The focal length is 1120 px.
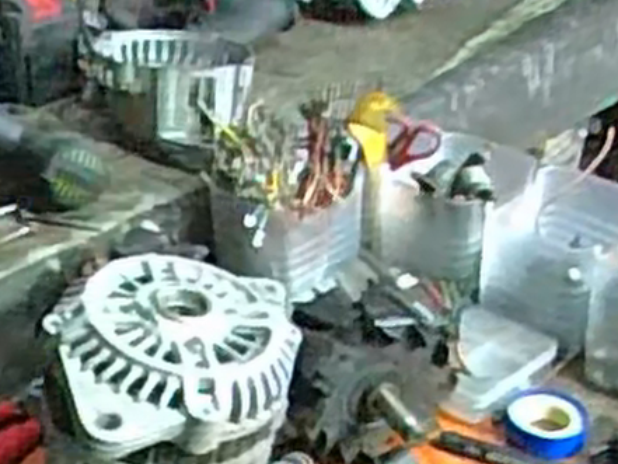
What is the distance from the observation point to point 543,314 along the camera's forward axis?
2.621ft

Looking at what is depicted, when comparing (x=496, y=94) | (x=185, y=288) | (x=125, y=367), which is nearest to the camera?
(x=125, y=367)

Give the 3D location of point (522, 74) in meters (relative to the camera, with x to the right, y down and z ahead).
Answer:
(0.213, -0.158, 1.161)

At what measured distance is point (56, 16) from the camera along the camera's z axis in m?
1.02

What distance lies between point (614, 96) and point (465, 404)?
2.319 feet

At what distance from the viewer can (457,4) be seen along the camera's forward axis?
122.1 cm

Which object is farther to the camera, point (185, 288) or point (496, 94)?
point (496, 94)

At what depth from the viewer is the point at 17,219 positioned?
83.8cm

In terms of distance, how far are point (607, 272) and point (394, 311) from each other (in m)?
0.18

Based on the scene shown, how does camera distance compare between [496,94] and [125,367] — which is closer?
[125,367]

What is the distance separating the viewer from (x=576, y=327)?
0.80m

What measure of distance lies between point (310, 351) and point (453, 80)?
0.51 meters

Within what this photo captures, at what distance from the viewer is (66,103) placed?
3.380 ft

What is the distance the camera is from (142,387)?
58.0 cm

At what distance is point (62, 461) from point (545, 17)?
0.83 m

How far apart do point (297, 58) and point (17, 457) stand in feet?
1.85

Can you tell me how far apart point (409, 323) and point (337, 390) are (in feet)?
0.20

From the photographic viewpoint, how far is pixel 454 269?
857 millimetres

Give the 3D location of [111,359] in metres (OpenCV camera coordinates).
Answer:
(-0.104, 0.067, 0.587)

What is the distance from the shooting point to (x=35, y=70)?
1.02 m

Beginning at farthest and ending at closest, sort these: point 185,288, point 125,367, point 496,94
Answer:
point 496,94 > point 185,288 > point 125,367

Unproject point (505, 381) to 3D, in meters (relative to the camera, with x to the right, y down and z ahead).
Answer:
(0.130, 0.100, 0.761)
